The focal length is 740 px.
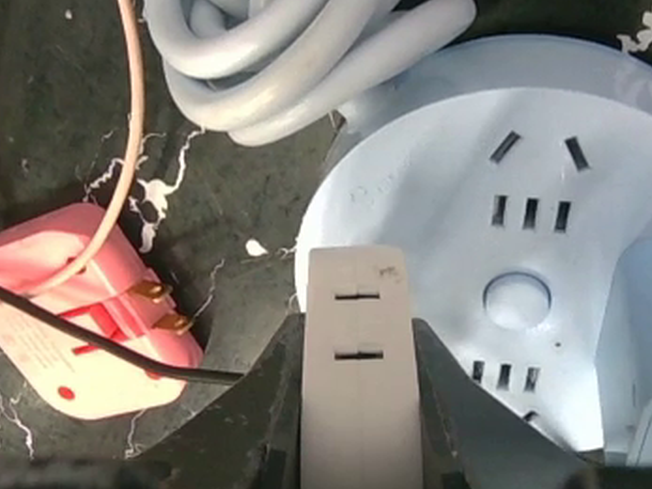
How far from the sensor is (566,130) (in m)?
0.136

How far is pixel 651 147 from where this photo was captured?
0.133 m

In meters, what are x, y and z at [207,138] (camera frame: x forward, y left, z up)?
(0.193, 0.030, 0.028)

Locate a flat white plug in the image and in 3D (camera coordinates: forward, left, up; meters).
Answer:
[357, 311], at (0.118, -0.005, -0.011)

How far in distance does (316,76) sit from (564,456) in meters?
0.071

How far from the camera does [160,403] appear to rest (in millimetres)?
231

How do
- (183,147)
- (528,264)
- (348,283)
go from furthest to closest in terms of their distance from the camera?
(183,147)
(528,264)
(348,283)

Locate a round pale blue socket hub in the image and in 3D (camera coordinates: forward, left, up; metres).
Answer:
(530, 198), at (0.145, -0.041, 0.009)

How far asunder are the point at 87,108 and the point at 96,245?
36 mm

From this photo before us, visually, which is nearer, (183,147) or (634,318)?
(634,318)

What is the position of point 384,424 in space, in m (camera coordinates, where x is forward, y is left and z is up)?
(0.104, -0.008, -0.025)

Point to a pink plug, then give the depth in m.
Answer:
[98,373], 0.229 m

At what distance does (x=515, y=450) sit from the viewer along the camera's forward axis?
0.079 meters

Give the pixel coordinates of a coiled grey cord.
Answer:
(269, 0)

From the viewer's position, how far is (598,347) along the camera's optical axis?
0.160 meters

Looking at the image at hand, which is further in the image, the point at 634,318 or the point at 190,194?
the point at 190,194

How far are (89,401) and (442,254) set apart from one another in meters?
0.137

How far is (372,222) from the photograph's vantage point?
15.6cm

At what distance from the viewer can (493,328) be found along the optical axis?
165mm

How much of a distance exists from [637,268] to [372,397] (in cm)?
6.6

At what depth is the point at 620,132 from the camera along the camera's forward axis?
13.3 centimetres
